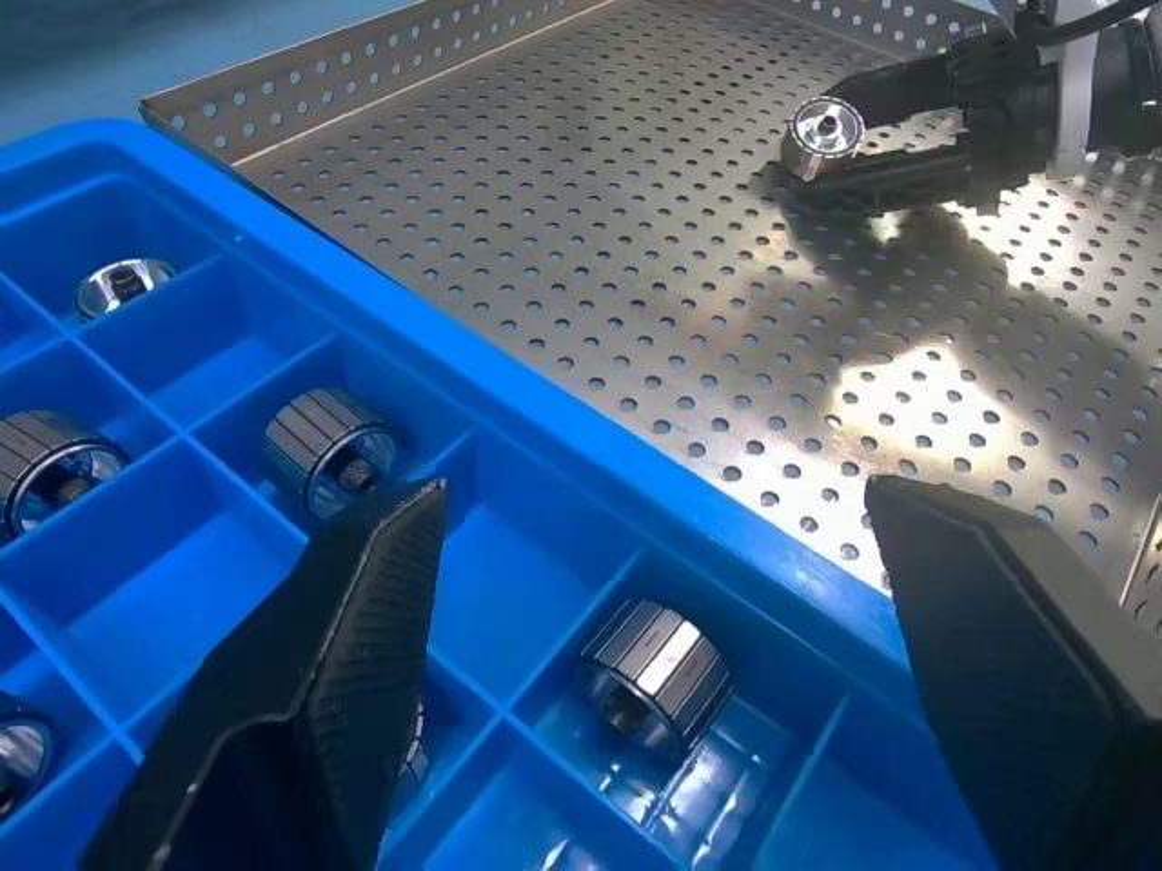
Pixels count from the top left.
Q: How broad is the metal roller at (656, 675)?
(A) 3.2 cm (B) 0.7 cm (C) 6.8 cm (D) 1.5 cm
A: A
Q: What's the distance between the blue tray at (817, 739) and the metal roller at (656, 675)?
(A) 5.8 cm (B) 3.6 cm
A: B
Q: How far is the blue tray from where the picture was taken?
(A) 14.7 cm (B) 29.6 cm
A: A
